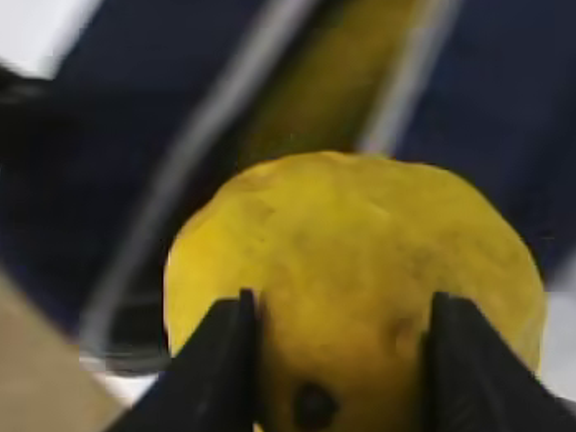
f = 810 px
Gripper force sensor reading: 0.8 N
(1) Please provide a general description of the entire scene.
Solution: A rounded yellow object fills much of the lower centre of the view, with two dark gripper fingers in front of it at the bottom edge. Behind it is a blurred background containing dark navy areas and pale grey diagonal strips. A tan surface is partly visible in the lower left corner.
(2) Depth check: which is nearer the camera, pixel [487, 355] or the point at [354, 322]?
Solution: pixel [487, 355]
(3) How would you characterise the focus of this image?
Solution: Blurry, particularly in the background.
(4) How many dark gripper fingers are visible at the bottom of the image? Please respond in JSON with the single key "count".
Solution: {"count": 2}
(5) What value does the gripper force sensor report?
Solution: The gripper force sensor reports 0.8 N.
